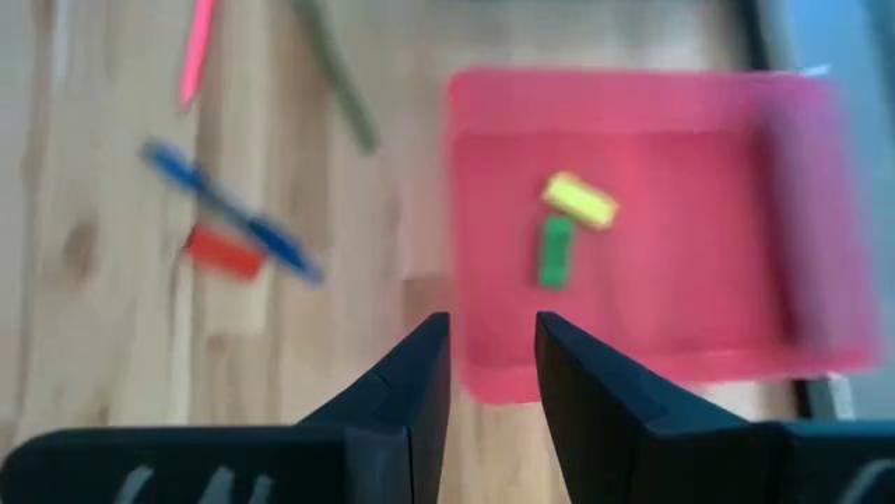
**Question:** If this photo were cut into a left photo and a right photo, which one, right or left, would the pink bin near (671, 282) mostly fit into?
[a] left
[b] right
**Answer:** b

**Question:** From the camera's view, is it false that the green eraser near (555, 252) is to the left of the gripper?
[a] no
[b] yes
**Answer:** b

